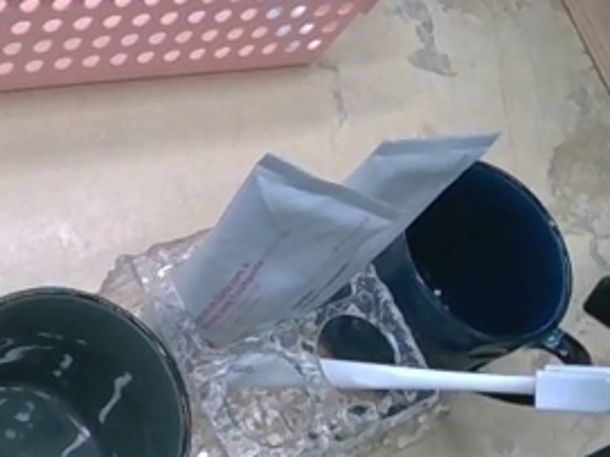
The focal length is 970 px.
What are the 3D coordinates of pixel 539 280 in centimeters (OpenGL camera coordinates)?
(10.3, -2.5, -46.5)

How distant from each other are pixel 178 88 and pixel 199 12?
61mm

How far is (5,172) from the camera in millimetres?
446

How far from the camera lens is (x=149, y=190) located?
480 mm

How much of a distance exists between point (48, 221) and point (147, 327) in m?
0.13

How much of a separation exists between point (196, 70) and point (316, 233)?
226 millimetres

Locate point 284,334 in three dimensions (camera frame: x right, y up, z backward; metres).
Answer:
(-0.009, -0.041, -0.372)

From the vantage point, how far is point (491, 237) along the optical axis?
0.48 metres

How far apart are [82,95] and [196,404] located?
0.674 ft

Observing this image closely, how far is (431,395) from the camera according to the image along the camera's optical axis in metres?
0.40

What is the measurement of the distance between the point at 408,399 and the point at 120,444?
115 mm

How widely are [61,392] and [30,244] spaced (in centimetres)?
8.6

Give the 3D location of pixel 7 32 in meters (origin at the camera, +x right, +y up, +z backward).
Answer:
(-0.128, 0.084, -0.411)

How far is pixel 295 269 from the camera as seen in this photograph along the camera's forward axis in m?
0.34

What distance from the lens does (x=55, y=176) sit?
45.8 cm

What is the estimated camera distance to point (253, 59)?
0.54m

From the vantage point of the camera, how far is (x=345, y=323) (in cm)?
39.7

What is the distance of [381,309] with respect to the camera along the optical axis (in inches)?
15.84
